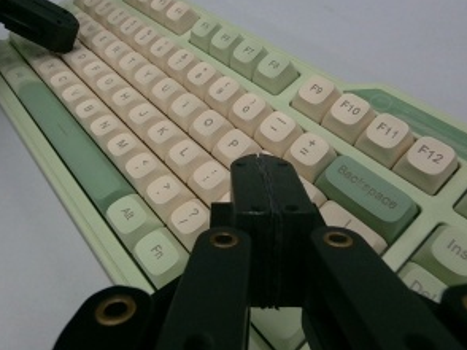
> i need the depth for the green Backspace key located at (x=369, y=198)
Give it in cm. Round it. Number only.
13
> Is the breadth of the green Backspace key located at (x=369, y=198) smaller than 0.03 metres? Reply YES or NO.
YES
